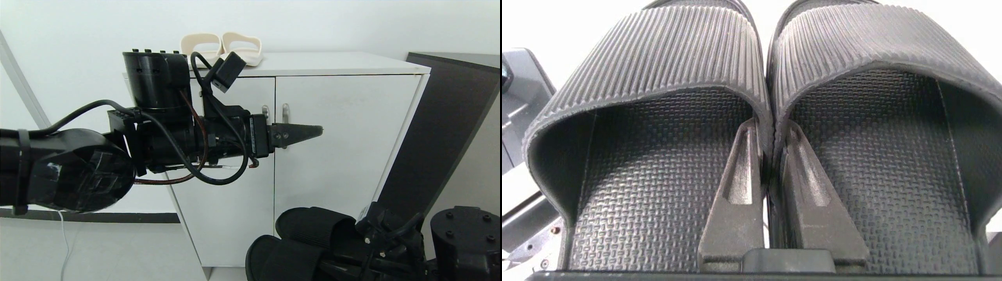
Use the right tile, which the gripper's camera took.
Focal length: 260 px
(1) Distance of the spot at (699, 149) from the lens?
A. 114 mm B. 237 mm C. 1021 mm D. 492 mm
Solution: A
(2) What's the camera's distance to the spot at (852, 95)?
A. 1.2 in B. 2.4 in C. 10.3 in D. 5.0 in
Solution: D
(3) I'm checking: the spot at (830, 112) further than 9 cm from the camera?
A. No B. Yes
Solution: B
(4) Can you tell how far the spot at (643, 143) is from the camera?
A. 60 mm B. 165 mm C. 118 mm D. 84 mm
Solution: C
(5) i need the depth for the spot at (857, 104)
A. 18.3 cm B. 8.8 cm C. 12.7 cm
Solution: C
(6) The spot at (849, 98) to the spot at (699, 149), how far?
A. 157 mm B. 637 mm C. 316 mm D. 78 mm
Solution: D
